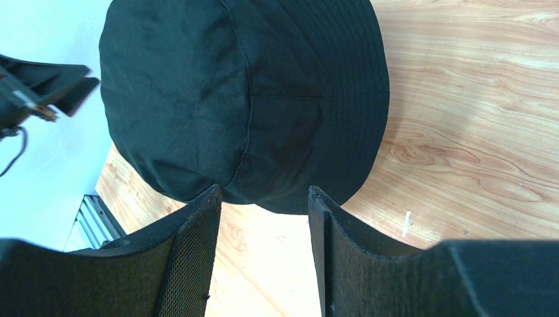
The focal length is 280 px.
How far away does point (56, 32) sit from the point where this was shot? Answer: The depth of point (56, 32) is 62.1 centimeters.
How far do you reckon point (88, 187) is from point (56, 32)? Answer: The straight-line distance between point (88, 187) and point (56, 32) is 39.8 centimeters.
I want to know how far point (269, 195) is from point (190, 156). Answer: The vector from point (269, 195) to point (190, 156) has a length of 7.1 centimeters.
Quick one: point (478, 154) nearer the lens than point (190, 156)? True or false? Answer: False
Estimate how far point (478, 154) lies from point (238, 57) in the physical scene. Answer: The real-world distance between point (238, 57) and point (478, 154) is approximately 24.0 centimeters.
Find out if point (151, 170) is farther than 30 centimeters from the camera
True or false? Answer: False
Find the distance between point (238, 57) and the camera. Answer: In camera coordinates, point (238, 57) has a depth of 15.6 centimeters.
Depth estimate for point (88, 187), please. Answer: The camera sees point (88, 187) at a depth of 78.5 centimeters.
